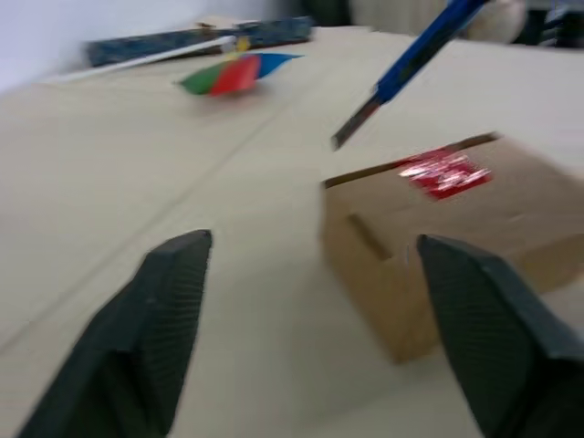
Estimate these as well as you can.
Measure how far the surface at [517, 160] and the surface at [280, 120] are from each other.
(A) 79 centimeters
(B) 45 centimeters
(C) 25 centimeters
(C) 25 centimeters
Which lies at the greater depth: the surface at [86, 65] or the surface at [280, 120]?
(A) the surface at [86, 65]
(B) the surface at [280, 120]
(A) the surface at [86, 65]
How far is the surface at [223, 16] from where the picture was taken?
(A) 164 centimeters
(B) 80 centimeters
(C) 336 centimeters
(D) 39 centimeters
(B) 80 centimeters
Please report the distance between the lens and the surface at [517, 160].
(A) 22 centimeters
(B) 86 centimeters
(C) 44 centimeters
(A) 22 centimeters
Between the surface at [378, 219] and the surface at [168, 50], how much farther out is the latter?
(A) 68 centimeters
(B) 26 centimeters
(C) 42 centimeters
(C) 42 centimeters
